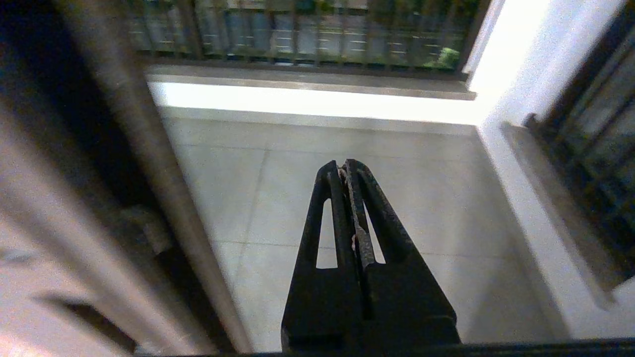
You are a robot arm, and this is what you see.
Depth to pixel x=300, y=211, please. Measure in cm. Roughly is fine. 173 centimeters.
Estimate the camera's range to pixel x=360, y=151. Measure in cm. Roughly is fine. Pixel x=360, y=151 sits about 178 centimeters away.
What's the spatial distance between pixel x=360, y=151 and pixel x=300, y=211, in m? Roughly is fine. About 0.47 meters, straight-line.
